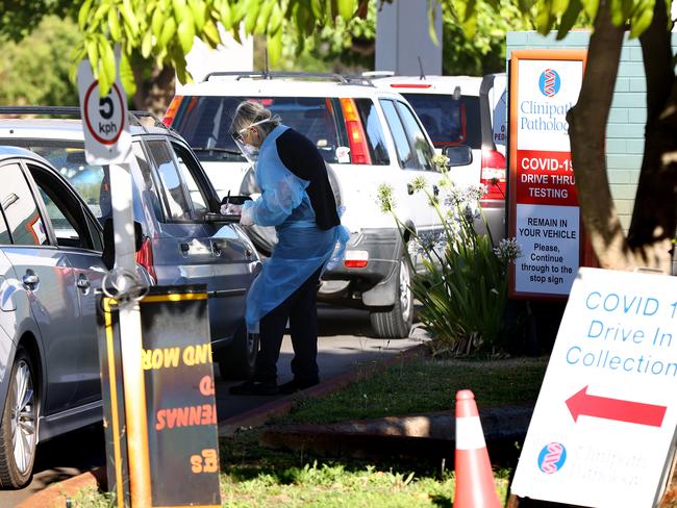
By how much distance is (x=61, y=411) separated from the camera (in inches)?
598

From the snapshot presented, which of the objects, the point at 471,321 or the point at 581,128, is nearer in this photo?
the point at 581,128

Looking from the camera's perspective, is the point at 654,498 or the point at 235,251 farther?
the point at 235,251

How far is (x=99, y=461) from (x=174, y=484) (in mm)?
4107

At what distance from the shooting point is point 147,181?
1795 centimetres

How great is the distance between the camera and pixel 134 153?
707 inches

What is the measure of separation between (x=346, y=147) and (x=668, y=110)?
13.0m

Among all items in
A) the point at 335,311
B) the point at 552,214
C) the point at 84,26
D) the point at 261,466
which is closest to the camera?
the point at 84,26

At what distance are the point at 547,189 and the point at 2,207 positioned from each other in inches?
298

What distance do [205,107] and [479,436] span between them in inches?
566

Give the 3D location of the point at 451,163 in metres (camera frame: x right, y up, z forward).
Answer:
(1.08, 0.86, 28.94)

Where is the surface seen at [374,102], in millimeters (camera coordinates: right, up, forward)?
(302, 1275, 25437)

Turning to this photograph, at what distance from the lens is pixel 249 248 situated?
20875 millimetres

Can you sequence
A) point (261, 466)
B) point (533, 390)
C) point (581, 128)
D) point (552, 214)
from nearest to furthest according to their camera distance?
point (581, 128) → point (261, 466) → point (533, 390) → point (552, 214)

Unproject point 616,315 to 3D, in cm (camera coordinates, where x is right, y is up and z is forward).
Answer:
(109, -24, 1188)

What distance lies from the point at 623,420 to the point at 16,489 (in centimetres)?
379

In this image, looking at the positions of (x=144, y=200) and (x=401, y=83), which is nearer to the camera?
(x=144, y=200)

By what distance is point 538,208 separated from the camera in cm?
2173

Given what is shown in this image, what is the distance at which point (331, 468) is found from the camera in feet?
45.3

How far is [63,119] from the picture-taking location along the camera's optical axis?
760 inches

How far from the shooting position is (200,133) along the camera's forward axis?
25.4 m

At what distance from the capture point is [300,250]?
19578mm

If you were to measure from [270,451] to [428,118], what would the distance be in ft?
68.0
